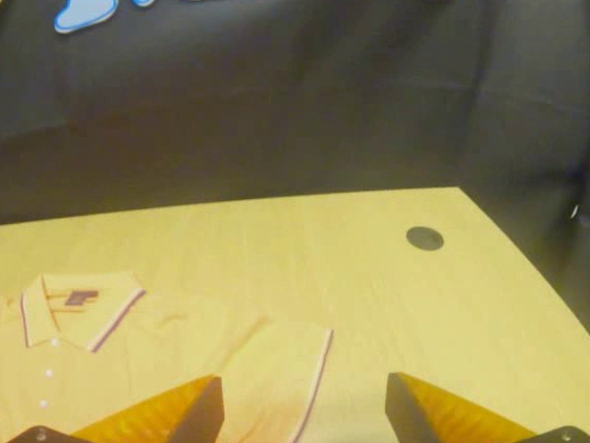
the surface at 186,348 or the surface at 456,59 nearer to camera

surface at 186,348

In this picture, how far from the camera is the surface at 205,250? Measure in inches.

17.2

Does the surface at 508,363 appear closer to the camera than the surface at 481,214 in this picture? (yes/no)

yes

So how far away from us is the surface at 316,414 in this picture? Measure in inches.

9.0

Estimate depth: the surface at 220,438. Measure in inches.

8.2

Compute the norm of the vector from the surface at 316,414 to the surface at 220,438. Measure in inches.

3.2

